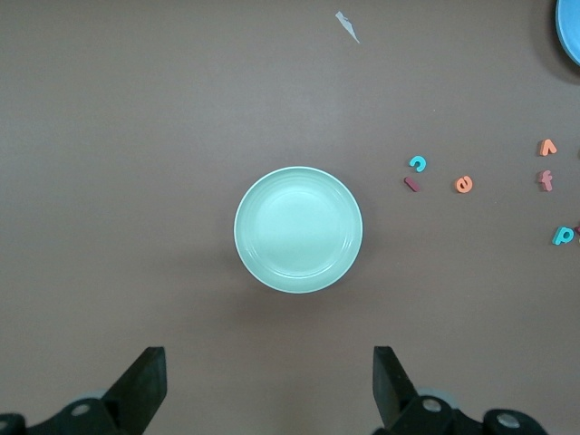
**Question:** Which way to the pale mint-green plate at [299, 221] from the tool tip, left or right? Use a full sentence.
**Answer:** To grasp the pale mint-green plate at [299, 221], the jaws have to slide right.

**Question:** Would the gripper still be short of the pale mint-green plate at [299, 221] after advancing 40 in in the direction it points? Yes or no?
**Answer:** No

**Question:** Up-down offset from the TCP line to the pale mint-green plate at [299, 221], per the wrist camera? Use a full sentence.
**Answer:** In the tool frame, the up-or-down offset from the tool line to the pale mint-green plate at [299, 221] is 1.1 in up.

